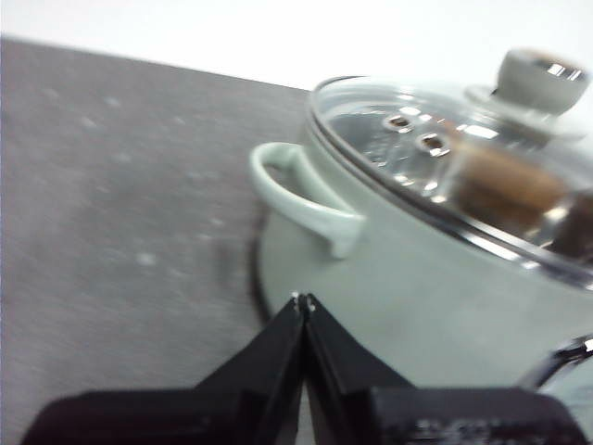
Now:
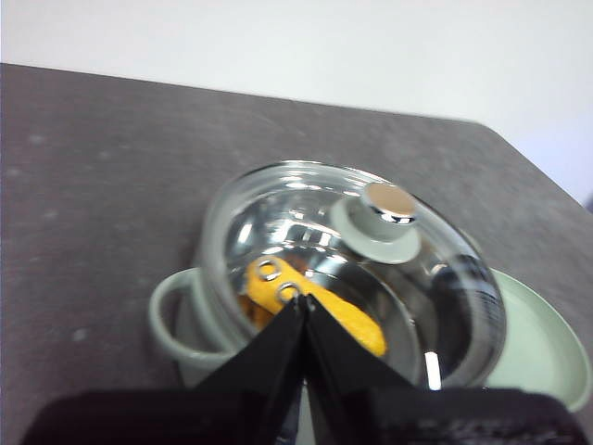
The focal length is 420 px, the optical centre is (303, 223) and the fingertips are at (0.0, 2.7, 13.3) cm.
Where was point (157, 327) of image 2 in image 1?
[262, 178]
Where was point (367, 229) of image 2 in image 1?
[525, 95]
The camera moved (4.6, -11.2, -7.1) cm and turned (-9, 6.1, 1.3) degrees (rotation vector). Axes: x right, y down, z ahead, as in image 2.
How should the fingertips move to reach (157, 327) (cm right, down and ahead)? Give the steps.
In image 1: (262, 178)
Lens distortion: small
Corrected for the turn = (262, 178) rotated by (9, -6.1, -1.3) degrees = (212, 110)
Disparity in y = 110 − 327 = -217 px
Pixels from centre = 110 − 223 = -113 px
Depth = (focal length × move down − pixels from centre × move ahead) / disparity = (420 × (-11.2) − (-113) × (-7.1)) / (-217) = (-4704 − 802.3) / (-217) = -5506.3 / (-217) = 25.4 cm
Right of the camera = (x − centre x) × depth / focal length = (157 − 303) × 25.4 / 420 = -8.8 cm
Down from the camera = (y − centre y) × depth / focal length = (327 − 223) × 25.4 / 420 = 6.3 cm
From the fingertips = (right, down, depth) − fingertips = (-8.8, 6.3, 25.4) − (0.0, 2.7, 13.3) = (-8.8, 3.6, 12.1) cm
If I closed now, would that point be between the fingertips? no
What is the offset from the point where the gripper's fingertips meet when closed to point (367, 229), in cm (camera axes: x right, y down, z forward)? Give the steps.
In image 1: (525, 95)
Lens distortion: small
Corrected for the turn = (525, 95) rotated by (9, -6.1, -1.3) degrees = (479, 22)
Disparity in y = 22 − 229 = -207 px
Pixels from centre = 22 − 223 = -201 px
Depth = (focal length × move down − pixels from centre × move ahead) / disparity = (420 × (-11.2) − (-201) × (-7.1)) / (-207) = (-4704 − 1427.1) / (-207) = -6131.1 / (-207) = 29.6 cm
Right of the camera = (x − centre x) × depth / focal length = (367 − 303) × 29.6 / 420 = 4.5 cm
Down from the camera = (y − centre y) × depth / focal length = (229 − 223) × 29.6 / 420 = 0.4 cm
From the fingertips = (right, down, depth) − fingertips = (4.5, 0.4, 29.6) − (0.0, 2.7, 13.3) = (4.5, -2.3, 16.3) cm
If I closed now, would that point be between the fingertips? no
